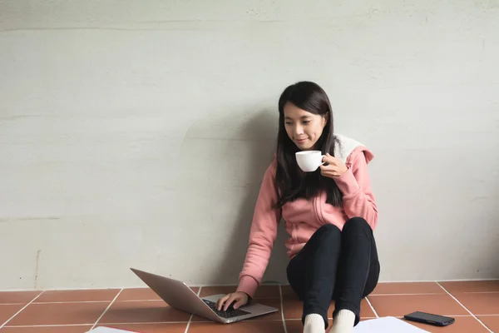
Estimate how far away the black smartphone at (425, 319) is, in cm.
187.6
